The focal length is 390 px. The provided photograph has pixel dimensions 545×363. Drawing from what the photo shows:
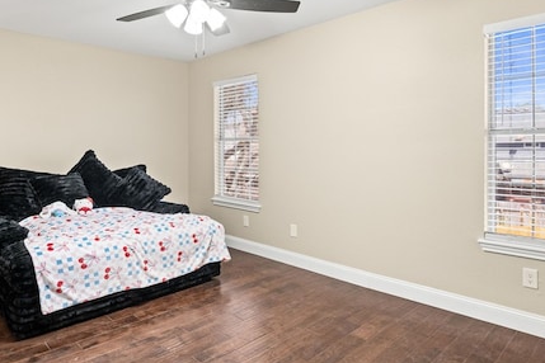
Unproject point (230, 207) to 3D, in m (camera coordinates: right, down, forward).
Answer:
(-0.55, 0.32, 4.96)

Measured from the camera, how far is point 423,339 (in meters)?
2.72

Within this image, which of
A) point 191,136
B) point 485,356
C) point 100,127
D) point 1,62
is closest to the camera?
point 485,356

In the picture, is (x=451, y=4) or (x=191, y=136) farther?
(x=191, y=136)

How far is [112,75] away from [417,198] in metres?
3.79

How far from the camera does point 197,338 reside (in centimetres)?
263

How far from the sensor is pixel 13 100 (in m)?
3.86

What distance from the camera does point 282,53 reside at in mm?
4177

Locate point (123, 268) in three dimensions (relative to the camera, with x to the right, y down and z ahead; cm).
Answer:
(-117, 67, 299)

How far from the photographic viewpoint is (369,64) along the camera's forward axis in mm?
3497

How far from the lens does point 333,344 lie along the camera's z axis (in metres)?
2.61

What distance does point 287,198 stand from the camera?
4303 millimetres

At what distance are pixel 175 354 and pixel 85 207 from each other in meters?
2.07

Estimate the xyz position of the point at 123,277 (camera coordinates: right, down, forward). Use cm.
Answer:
(-117, 74, 299)

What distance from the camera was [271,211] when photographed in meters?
4.48

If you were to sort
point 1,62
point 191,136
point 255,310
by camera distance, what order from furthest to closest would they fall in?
point 191,136, point 1,62, point 255,310

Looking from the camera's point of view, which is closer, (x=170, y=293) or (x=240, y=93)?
(x=170, y=293)

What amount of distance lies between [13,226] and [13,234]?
0.13 metres

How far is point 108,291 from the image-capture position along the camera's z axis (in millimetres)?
2907

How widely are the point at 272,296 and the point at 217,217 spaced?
200 cm

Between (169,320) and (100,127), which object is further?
(100,127)

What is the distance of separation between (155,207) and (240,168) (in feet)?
3.97

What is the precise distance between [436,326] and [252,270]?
1781 millimetres
